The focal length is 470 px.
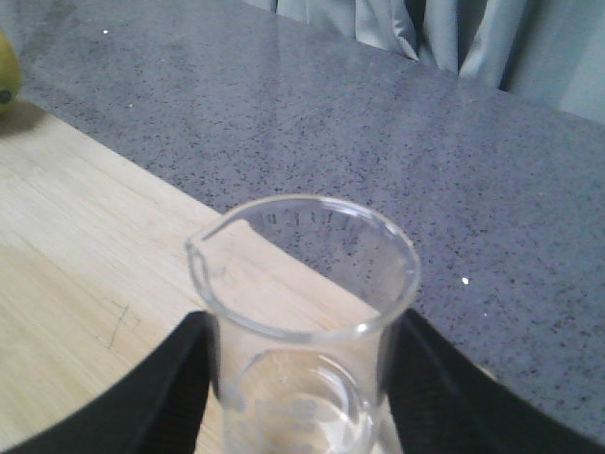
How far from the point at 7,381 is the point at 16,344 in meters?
0.01

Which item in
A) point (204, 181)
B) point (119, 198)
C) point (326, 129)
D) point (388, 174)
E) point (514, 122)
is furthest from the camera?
point (514, 122)

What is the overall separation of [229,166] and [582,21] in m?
0.32

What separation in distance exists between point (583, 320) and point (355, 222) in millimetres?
165

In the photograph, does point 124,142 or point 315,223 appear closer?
point 315,223

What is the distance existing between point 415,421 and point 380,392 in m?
0.02

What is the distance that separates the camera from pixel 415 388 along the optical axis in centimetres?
9.7

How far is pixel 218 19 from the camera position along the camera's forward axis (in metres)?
0.53

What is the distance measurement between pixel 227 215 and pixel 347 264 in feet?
0.11

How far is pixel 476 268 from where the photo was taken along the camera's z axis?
24.3cm

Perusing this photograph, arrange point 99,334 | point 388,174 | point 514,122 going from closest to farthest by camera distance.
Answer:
point 99,334
point 388,174
point 514,122

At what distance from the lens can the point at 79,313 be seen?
0.593 feet

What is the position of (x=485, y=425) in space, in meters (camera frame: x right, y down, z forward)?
(0.027, 0.029, 0.070)

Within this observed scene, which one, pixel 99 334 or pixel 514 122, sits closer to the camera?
pixel 99 334

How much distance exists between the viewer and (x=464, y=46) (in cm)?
44.9

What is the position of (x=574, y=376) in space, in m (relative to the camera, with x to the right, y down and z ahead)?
(0.112, 0.061, 0.196)

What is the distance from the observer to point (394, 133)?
354 millimetres

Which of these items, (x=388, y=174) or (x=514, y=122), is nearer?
(x=388, y=174)

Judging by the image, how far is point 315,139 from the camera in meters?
0.34

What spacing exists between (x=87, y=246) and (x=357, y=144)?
197mm

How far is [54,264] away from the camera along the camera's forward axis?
0.655 ft

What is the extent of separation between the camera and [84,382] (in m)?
0.16

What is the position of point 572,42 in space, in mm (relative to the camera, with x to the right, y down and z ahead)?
(232, -158, 403)
